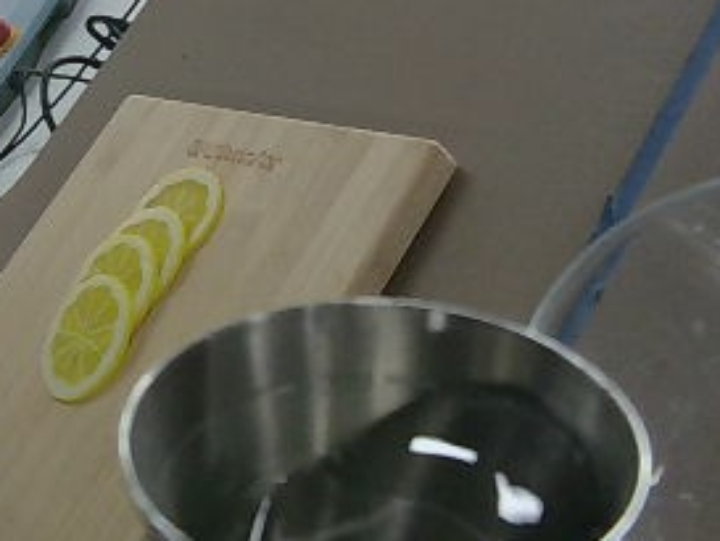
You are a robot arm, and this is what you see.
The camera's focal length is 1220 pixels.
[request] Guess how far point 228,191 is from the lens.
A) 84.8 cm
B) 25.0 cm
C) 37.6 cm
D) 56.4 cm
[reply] D
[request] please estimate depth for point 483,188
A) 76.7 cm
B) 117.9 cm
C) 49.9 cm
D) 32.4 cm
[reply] C
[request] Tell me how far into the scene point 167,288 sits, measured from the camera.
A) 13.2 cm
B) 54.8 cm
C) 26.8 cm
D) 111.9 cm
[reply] B
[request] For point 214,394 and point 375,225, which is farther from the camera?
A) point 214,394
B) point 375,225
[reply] B
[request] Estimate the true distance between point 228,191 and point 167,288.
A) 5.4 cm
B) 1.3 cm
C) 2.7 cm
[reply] A
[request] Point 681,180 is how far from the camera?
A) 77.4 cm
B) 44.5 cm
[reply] B
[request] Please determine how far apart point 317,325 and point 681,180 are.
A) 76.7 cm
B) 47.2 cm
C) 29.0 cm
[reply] C
